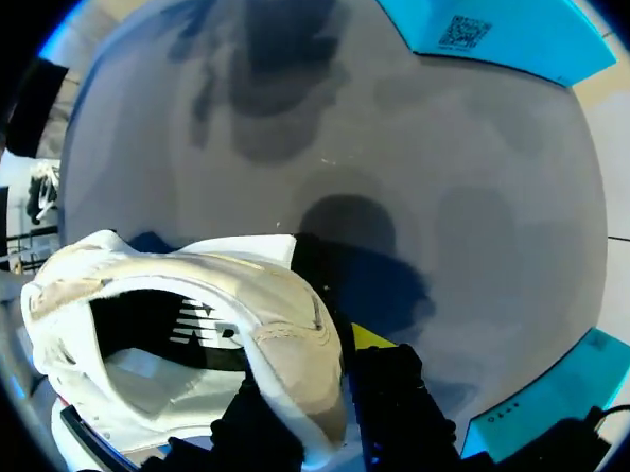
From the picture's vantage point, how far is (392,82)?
5.61 inches

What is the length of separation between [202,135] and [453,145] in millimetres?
208

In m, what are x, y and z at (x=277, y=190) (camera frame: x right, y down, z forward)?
(-0.027, -0.033, 0.158)

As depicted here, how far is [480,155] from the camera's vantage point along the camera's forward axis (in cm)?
13.8

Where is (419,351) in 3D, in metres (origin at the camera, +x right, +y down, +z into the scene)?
(0.087, 0.098, 0.155)

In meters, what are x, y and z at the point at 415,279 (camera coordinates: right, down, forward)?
(0.074, 0.032, 0.152)

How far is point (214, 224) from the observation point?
0.544ft

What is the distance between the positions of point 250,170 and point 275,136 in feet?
0.103

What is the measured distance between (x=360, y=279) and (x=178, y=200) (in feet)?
0.542

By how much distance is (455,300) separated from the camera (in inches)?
5.88

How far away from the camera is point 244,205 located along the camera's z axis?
0.531 feet

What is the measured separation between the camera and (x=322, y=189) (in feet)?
0.508

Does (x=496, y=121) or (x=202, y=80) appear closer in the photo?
(x=496, y=121)

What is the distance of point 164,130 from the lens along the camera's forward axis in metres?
0.168

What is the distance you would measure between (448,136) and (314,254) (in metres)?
0.140

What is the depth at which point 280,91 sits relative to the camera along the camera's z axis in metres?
0.153

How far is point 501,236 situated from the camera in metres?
0.141

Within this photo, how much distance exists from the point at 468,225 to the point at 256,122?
0.185 metres

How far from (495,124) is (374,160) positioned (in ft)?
0.422
